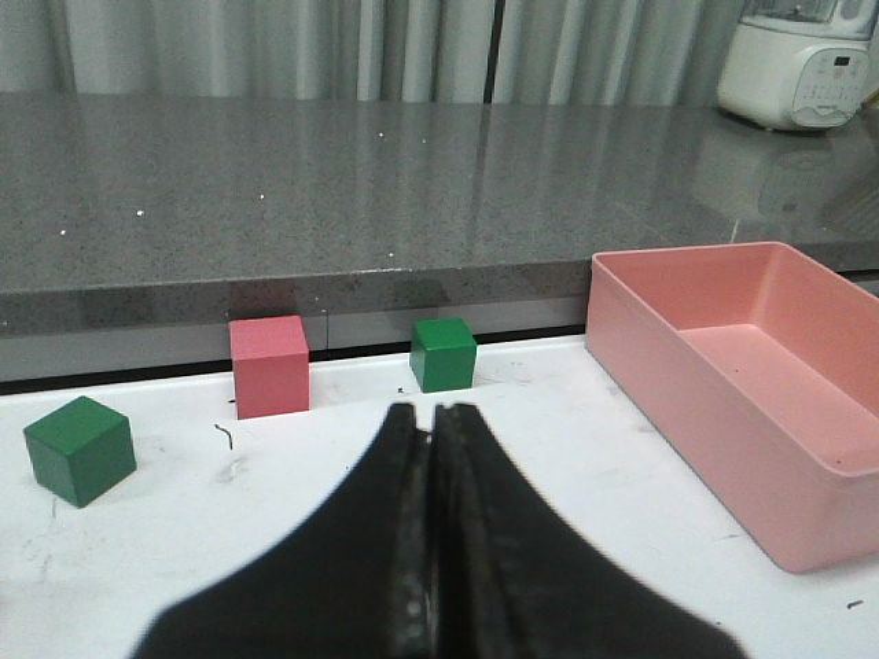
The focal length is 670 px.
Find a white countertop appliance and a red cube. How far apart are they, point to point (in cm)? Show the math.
White countertop appliance: at (798, 62), depth ≈ 114.7 cm
Red cube: at (269, 346), depth ≈ 55.3 cm
Offset in the image plane ≈ 86.4 cm
Depth offset = 114.7 - 55.3 = 59.4 cm
Distance = √(offset in the image plane² + depth offset²) = √(86.4² + 59.4²) = 104.8 cm
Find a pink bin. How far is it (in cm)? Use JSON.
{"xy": [743, 346], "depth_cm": 72.8}
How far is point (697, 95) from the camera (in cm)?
139.8
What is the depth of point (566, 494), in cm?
51.3
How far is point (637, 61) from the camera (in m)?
1.328
